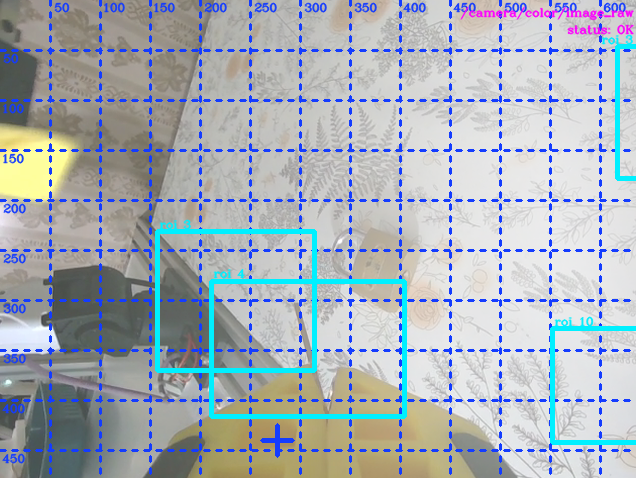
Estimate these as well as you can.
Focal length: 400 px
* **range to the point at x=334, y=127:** 0.347 meters
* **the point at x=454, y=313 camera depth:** 0.235 meters
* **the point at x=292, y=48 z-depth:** 0.422 meters
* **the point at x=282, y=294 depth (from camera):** 0.367 meters
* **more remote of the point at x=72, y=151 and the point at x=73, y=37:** the point at x=73, y=37
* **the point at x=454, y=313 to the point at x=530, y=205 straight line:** 0.074 meters
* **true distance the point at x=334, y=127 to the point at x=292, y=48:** 0.137 meters
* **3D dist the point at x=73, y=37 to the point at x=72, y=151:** 0.596 meters
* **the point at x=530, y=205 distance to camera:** 0.212 meters
